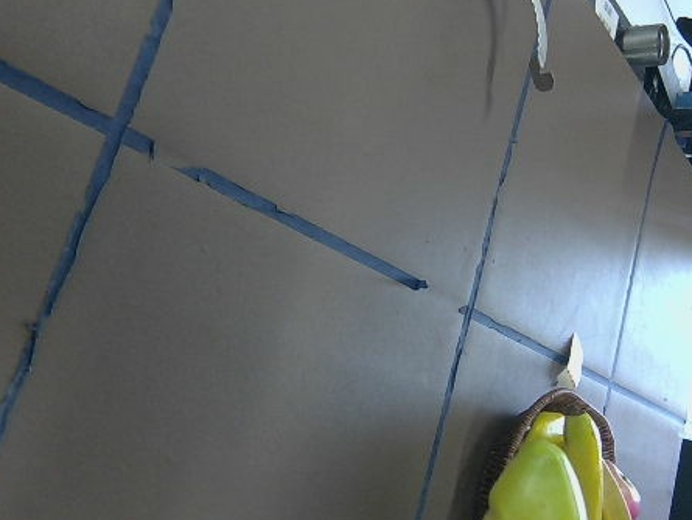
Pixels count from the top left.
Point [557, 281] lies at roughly 81.8 centimetres from the camera.
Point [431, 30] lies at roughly 59.2 centimetres from the camera.
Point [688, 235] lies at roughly 118.5 centimetres from the camera.
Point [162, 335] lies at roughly 42.7 centimetres from the camera.
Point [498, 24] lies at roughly 67.0 centimetres from the camera.
